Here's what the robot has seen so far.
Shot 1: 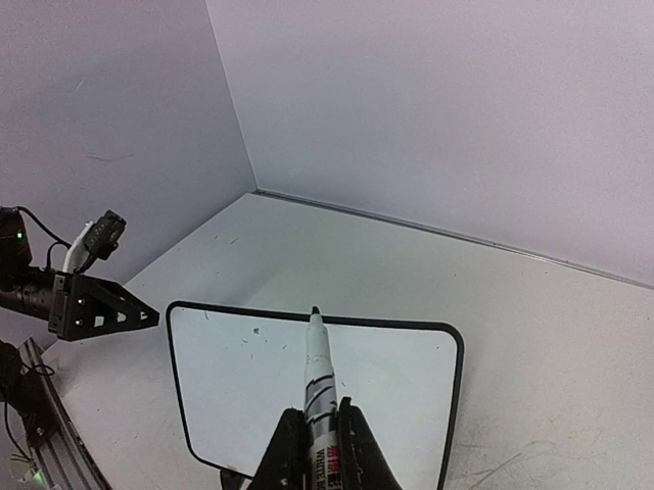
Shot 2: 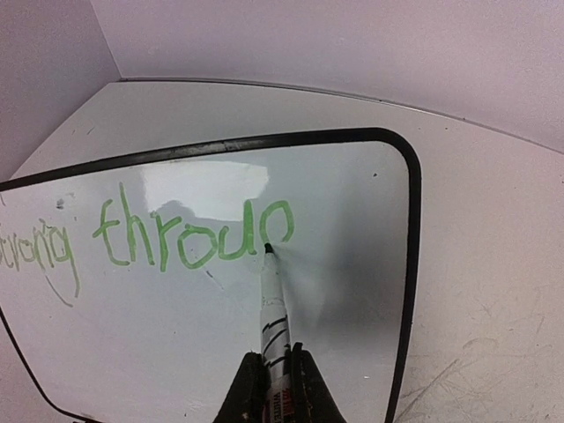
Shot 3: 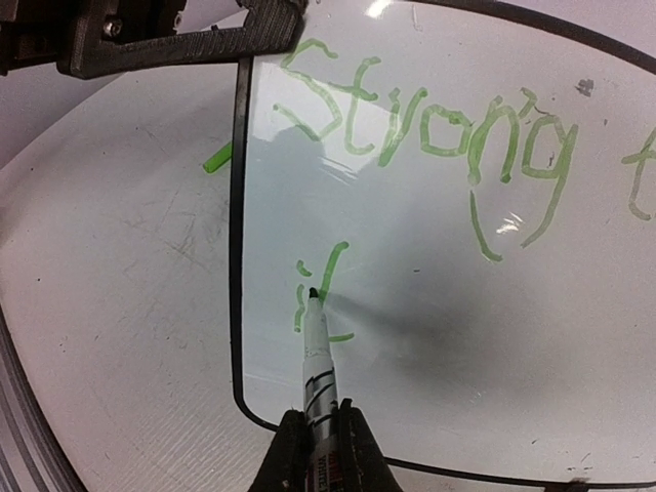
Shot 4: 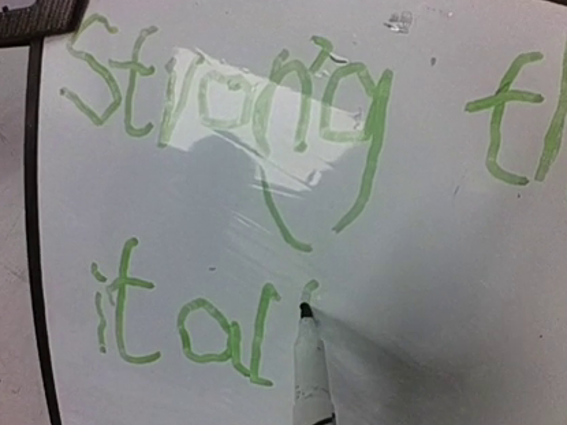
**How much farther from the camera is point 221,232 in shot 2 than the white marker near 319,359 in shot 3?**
3.2 centimetres

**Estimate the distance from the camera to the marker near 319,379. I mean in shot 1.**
About 10.1 centimetres

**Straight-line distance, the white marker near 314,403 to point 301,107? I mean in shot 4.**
About 7.6 centimetres

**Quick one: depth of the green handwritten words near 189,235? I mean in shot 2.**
About 13.8 centimetres

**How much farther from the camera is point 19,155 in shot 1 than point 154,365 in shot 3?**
28.0 centimetres

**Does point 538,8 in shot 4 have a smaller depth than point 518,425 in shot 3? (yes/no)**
Yes

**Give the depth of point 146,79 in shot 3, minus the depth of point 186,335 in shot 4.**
28.9 centimetres

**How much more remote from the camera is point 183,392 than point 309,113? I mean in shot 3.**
About 10.0 centimetres

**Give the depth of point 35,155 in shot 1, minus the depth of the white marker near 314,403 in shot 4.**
43.1 centimetres

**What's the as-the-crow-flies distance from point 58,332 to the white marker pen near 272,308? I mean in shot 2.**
About 16.9 centimetres

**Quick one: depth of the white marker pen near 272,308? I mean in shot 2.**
About 10.8 centimetres

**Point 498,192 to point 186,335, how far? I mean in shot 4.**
About 10.6 centimetres

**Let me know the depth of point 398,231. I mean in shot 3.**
About 12.2 centimetres

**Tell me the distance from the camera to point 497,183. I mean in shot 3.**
About 10.6 centimetres

